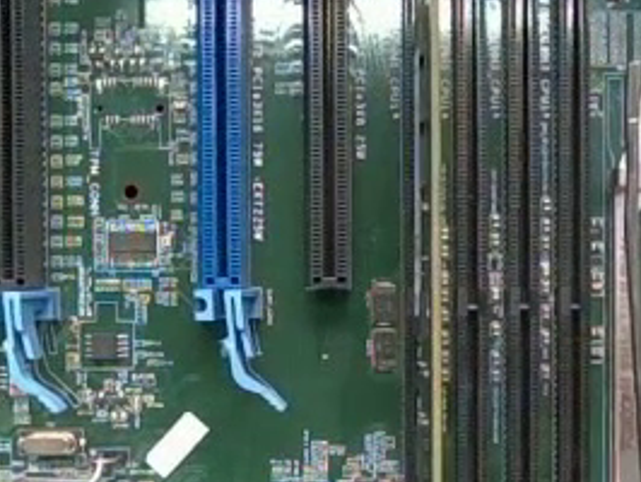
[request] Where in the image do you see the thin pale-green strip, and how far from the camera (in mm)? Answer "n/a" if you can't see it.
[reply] [434, 201], 184 millimetres
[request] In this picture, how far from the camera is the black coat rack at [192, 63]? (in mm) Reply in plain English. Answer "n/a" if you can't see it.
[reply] n/a
